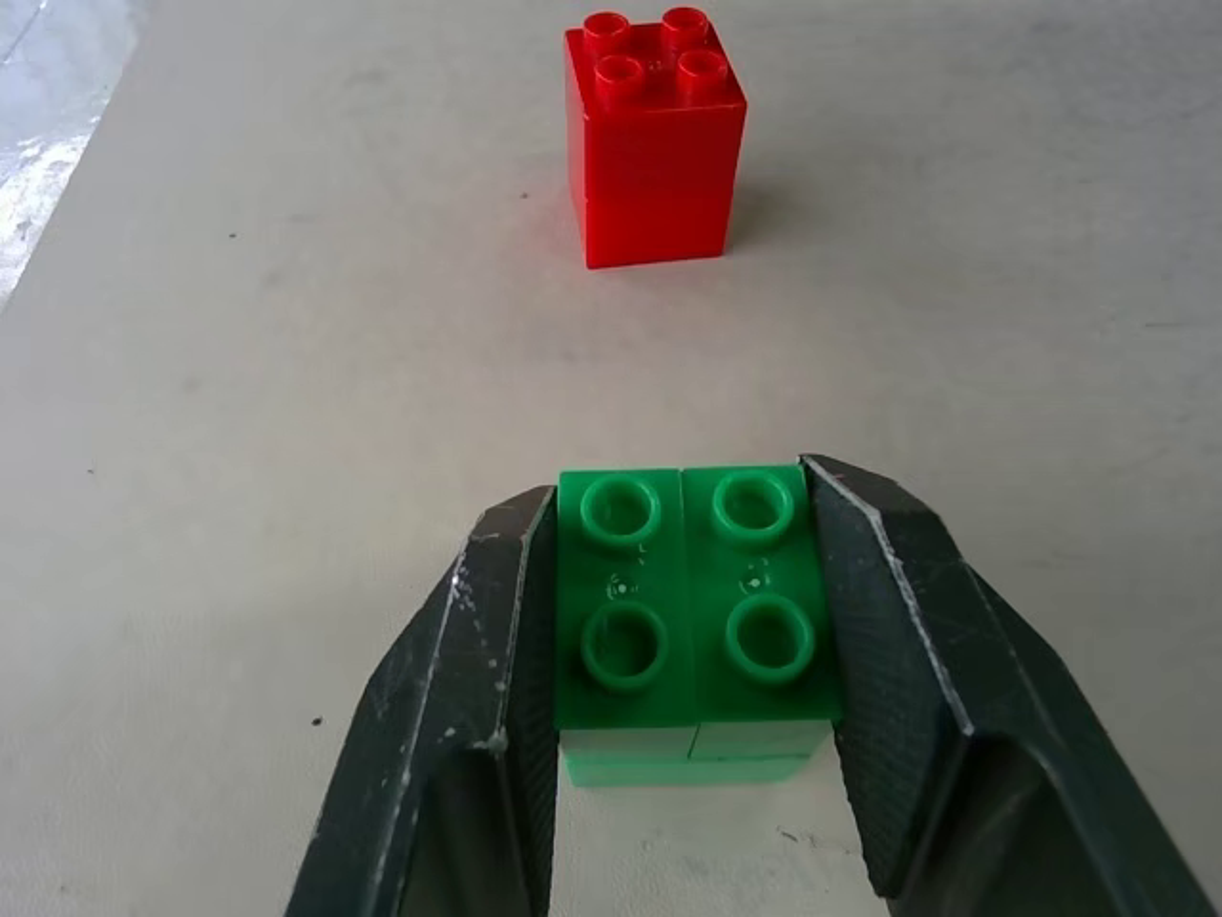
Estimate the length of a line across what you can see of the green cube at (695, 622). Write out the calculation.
Actual size ≈ 3.8 cm
Edge pixels: (692, 469), (700, 782)
Size in the image = √((700 - 692)² + (782 - 469)²) = 313 px
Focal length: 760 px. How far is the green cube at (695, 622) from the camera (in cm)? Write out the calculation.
Depth = focal length × actual size / size in the image = 760 × 3.8 / 313 = 9.2 cm
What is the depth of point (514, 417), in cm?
14.2
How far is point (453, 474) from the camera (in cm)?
13.5
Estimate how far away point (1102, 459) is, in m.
0.136
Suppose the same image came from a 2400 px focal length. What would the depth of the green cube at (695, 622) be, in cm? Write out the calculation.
Depth = focal length × actual size / size in the image = 2400 × 3.8 / 313 = 29.1 cm
